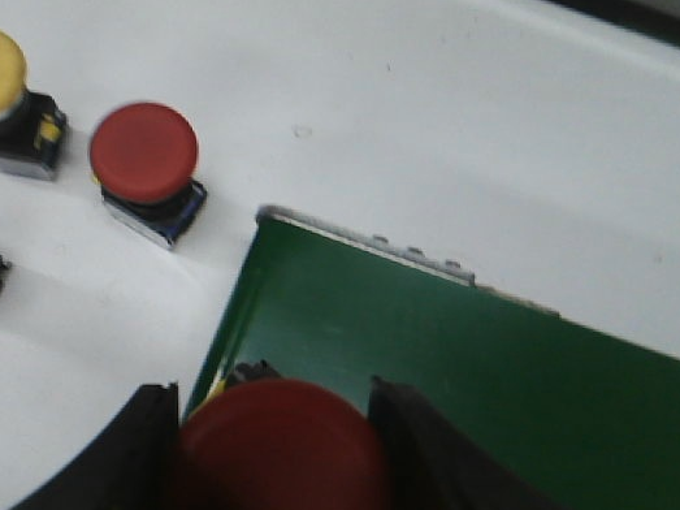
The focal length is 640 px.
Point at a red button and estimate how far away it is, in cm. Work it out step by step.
Pixel: (144, 146)
Edge pixels: (90, 153), (196, 153)
Span in pixels = 196 - 90 = 106 px
Real span: about 3.7 cm
Depth = focal length * real span / span in pixels = 640 * 3.7 / 106 = 22.3 cm
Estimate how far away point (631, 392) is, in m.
0.223
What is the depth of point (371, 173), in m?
0.311
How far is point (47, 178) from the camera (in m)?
0.297
